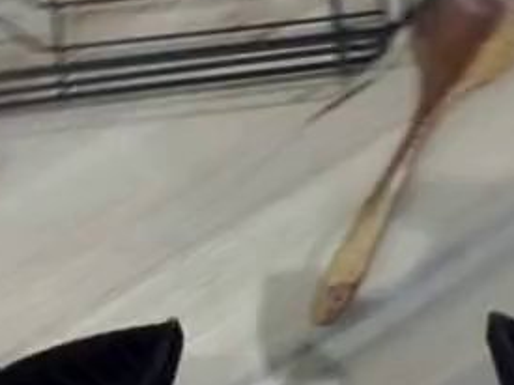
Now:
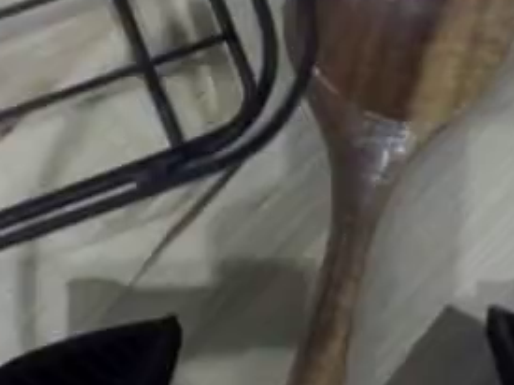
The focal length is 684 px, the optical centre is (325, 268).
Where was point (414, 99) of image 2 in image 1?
[468, 66]
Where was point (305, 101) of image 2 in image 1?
[413, 57]
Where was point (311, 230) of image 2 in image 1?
[399, 123]
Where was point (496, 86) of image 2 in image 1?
out of view
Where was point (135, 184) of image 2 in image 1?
[317, 76]
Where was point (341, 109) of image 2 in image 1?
[430, 62]
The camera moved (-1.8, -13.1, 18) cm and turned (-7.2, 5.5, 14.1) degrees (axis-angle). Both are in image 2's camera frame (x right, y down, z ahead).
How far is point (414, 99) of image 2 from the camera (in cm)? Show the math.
Match in image 1: (468, 66)
Lens distortion: small
Corrected for the turn = (468, 66) rotated by (7.2, -5.5, -14.1) degrees = (341, -50)
Shift in y = -50 - 99 = -149 px
Pixels from centre = -50 - 268 = -318 px
Depth = (focal length * move down - pixels from centre * move ahead) / shift = (684 * (-13.1) - (-318) * 18) / (-149) = (-8960.4 - (-5724)) / (-149) = -3236.4 / (-149) = 21.7 cm
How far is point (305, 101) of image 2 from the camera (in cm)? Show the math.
Match in image 1: (413, 57)
Lens distortion: small
Corrected for the turn = (413, 57) rotated by (7.2, -5.5, -14.1) degrees = (283, -47)
Shift in y = -47 - 101 = -148 px
Pixels from centre = -47 - 268 = -315 px
Depth = (focal length * move down - pixels from centre * move ahead) / shift = (684 * (-13.1) - (-315) * 18) / (-148) = (-8960.4 - (-5670)) / (-148) = -3290.4 / (-148) = 22.2 cm
